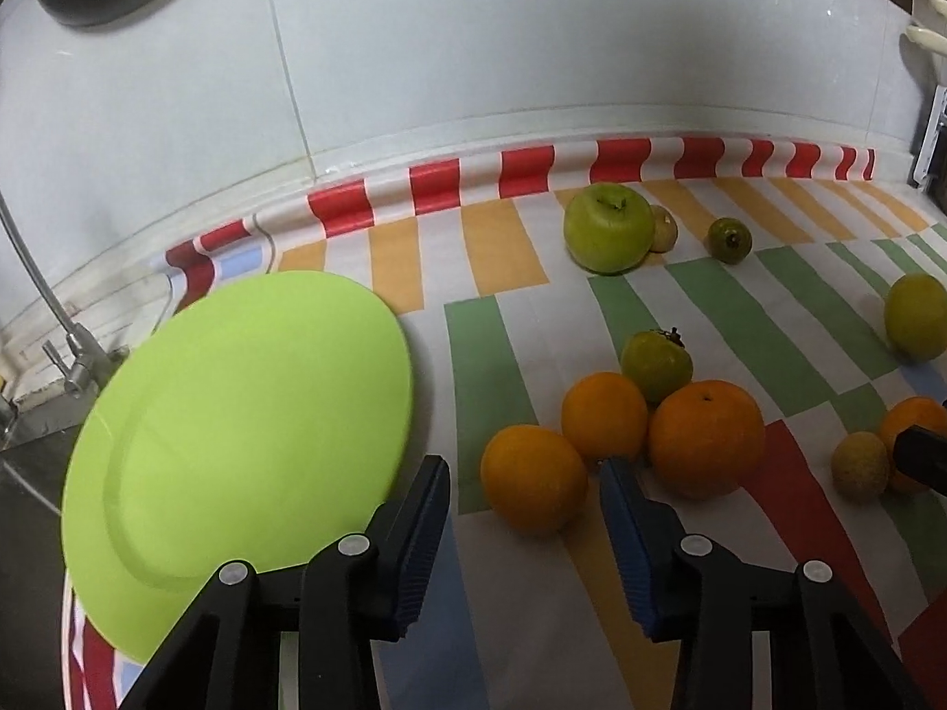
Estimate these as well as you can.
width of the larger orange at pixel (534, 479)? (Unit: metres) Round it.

The larger orange at pixel (534, 479) is approximately 0.04 m in width.

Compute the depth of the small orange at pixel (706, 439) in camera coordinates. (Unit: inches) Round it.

The estimated depth of the small orange at pixel (706, 439) from the camera is 5 in.

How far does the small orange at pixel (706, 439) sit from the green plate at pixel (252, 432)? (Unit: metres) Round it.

The distance from the green plate at pixel (252, 432) to the small orange at pixel (706, 439) is 0.18 m.

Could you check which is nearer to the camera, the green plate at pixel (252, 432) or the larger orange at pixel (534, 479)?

Looking at the green plate at pixel (252, 432) and the larger orange at pixel (534, 479), the camera sits closer to the larger orange.

